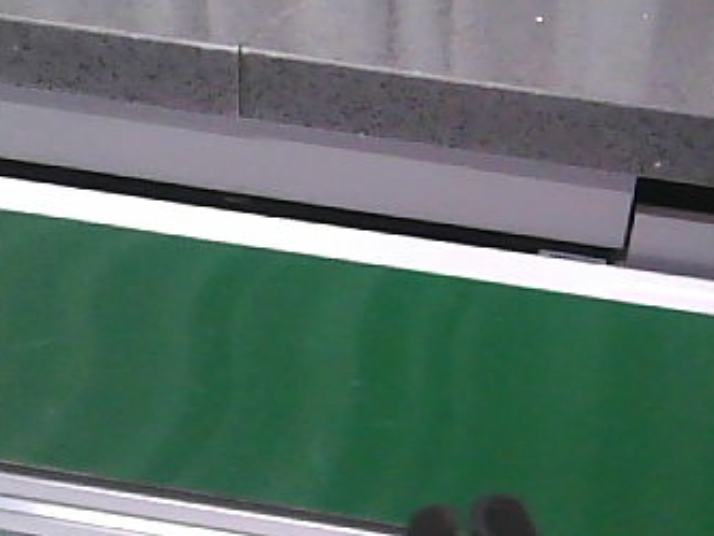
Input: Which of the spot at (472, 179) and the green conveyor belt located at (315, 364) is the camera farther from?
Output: spot at (472, 179)
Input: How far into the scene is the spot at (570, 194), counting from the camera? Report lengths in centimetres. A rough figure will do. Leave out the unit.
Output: 58
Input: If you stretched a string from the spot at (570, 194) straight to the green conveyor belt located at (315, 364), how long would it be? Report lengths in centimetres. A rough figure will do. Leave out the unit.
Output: 27
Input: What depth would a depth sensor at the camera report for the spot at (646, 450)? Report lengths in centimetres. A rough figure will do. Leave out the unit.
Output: 31
